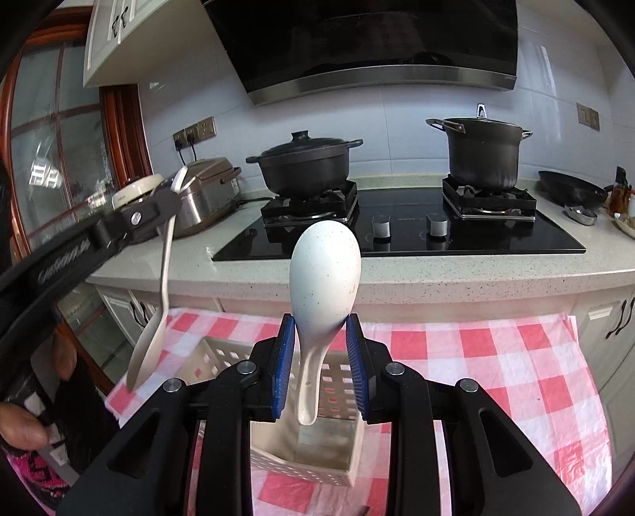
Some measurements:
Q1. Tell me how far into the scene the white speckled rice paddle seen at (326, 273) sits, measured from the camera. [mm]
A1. Roughly 109 millimeters from the viewpoint.

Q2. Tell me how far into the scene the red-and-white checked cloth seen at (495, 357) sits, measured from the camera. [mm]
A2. Roughly 266 millimeters from the viewpoint.

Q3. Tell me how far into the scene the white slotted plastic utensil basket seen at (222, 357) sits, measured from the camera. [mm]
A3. Roughly 205 millimeters from the viewpoint.

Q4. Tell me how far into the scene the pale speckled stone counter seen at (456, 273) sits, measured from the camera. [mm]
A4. Roughly 312 millimeters from the viewpoint.

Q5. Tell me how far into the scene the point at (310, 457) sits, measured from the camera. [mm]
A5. Roughly 203 millimeters from the viewpoint.

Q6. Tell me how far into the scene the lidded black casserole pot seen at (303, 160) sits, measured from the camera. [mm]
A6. Roughly 493 millimeters from the viewpoint.

